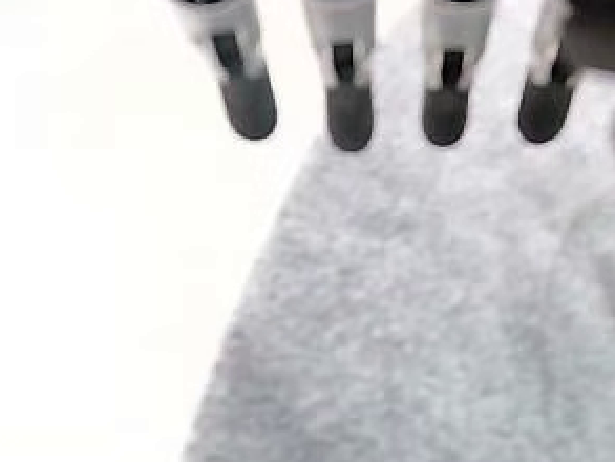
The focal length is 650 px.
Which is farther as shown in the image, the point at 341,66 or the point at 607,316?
the point at 607,316

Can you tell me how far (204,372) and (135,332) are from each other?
77 millimetres

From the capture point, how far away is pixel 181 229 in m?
0.702

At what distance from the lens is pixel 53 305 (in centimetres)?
65.1

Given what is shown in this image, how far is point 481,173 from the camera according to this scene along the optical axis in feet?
2.449

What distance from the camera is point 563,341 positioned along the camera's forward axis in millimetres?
620

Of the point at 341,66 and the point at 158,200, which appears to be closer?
the point at 341,66

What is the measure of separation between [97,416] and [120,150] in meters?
0.304

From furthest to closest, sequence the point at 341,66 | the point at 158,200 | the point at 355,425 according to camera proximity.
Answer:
1. the point at 158,200
2. the point at 355,425
3. the point at 341,66

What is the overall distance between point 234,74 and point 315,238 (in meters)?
0.559

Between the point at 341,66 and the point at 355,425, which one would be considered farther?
the point at 355,425

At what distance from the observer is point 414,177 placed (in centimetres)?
74.2

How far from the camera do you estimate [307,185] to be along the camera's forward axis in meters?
0.735

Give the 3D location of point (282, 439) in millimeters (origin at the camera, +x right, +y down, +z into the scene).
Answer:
(-22, 183, 569)

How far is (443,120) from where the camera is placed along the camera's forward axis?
173mm

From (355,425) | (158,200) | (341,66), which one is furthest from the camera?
(158,200)

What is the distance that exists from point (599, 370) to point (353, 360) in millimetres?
242

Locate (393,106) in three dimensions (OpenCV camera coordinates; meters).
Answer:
(0.105, -0.149, 0.802)

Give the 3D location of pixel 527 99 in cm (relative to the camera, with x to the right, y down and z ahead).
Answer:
(5.3, -3.1, 15.4)

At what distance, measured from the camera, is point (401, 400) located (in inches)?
23.12

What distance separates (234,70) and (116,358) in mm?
529

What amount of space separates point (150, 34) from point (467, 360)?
0.562 m

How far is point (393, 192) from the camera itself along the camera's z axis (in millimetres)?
730
